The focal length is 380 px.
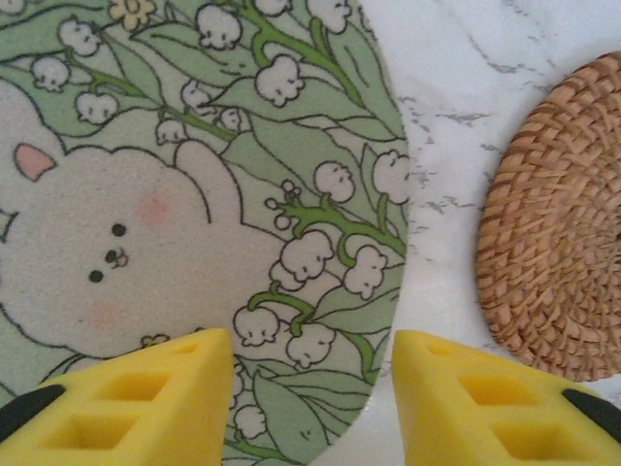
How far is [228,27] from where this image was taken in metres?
0.079

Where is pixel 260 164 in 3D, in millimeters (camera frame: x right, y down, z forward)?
(-11, -15, 86)

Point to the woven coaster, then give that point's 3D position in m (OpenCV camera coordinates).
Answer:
[558, 224], at (0.074, -0.002, 0.112)

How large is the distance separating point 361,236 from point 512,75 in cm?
6.0

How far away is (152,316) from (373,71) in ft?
0.253

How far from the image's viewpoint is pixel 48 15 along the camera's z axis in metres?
0.071

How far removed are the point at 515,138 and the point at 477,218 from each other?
0.024 meters

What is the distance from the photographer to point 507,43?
99mm

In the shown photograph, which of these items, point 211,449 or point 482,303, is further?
point 482,303

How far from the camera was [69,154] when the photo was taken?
0.250 ft

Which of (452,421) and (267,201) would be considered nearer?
(452,421)

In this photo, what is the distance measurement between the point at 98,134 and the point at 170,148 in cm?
1.4

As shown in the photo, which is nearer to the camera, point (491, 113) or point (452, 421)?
point (452, 421)

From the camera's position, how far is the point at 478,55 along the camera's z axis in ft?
0.321

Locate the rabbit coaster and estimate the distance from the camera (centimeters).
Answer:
[146, 195], 8.2 centimeters

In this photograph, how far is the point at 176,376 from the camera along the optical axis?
0.228ft

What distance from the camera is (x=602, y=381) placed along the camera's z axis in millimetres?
139

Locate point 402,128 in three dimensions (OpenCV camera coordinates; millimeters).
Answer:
(23, -26, 95)

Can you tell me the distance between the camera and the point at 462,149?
10.2cm
